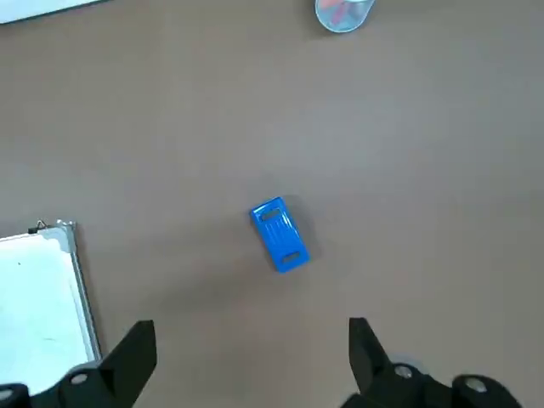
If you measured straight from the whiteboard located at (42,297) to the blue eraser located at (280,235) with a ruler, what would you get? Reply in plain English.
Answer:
distance from the whiteboard located at (42,297) to the blue eraser located at (280,235) is roughly 40.6 centimetres
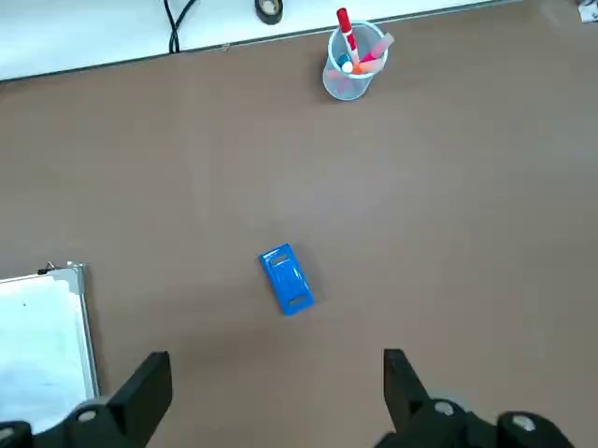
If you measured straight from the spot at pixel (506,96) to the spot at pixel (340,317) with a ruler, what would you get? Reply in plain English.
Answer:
distance from the spot at pixel (506,96) to the spot at pixel (340,317) is roughly 48.6 centimetres
